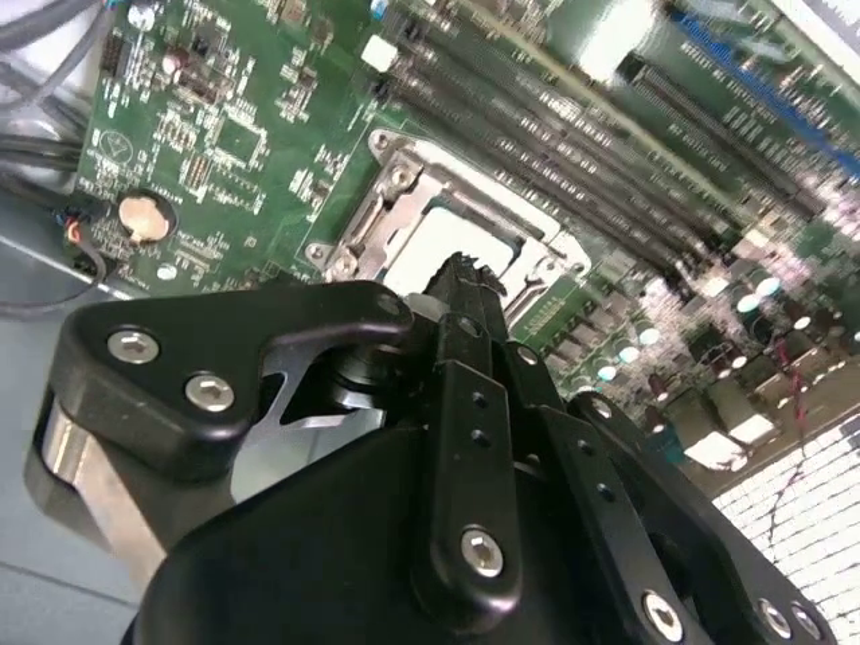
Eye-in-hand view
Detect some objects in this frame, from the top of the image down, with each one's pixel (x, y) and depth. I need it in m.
1. black cable: [102, 23]; 0.188 m
2. black cable: [65, 114]; 0.209 m
3. green motherboard: [685, 148]; 0.189 m
4. black cable: [63, 148]; 0.215 m
5. black cable: [30, 159]; 0.219 m
6. black cable: [23, 188]; 0.227 m
7. thin red wire: [73, 233]; 0.214 m
8. black cable: [86, 246]; 0.217 m
9. thin red wire: [797, 384]; 0.230 m

